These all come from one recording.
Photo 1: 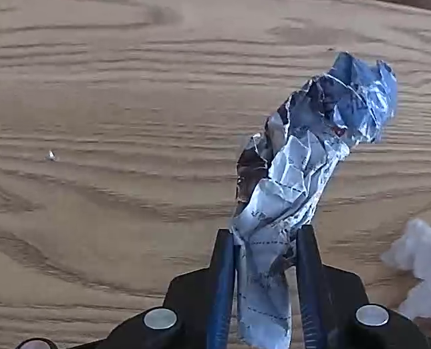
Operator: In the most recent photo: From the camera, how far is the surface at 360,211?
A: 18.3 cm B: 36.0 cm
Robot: A
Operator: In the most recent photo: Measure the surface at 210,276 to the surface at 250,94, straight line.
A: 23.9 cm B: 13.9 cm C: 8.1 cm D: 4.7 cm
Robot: B
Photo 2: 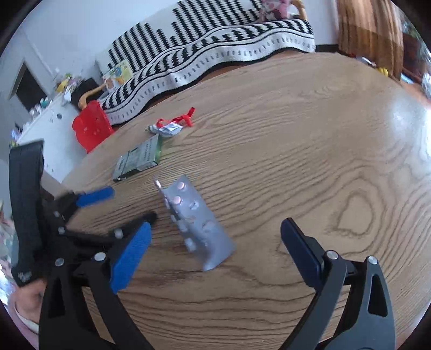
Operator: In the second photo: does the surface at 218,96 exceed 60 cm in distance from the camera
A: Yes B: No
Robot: B
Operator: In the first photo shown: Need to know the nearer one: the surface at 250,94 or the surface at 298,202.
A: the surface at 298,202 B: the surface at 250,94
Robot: A
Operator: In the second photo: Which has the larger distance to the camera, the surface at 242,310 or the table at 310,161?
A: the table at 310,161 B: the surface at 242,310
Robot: A
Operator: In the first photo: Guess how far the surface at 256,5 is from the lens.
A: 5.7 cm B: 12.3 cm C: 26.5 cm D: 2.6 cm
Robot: C
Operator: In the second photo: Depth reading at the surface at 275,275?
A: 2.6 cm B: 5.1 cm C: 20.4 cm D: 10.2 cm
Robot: D
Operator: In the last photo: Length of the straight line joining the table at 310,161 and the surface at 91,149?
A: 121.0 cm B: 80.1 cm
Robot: A
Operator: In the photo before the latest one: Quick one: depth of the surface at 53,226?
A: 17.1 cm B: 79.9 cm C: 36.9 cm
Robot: A
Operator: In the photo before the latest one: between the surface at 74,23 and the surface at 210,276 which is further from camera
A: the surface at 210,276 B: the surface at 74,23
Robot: B
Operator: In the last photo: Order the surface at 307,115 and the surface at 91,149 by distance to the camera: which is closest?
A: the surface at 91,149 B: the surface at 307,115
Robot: B
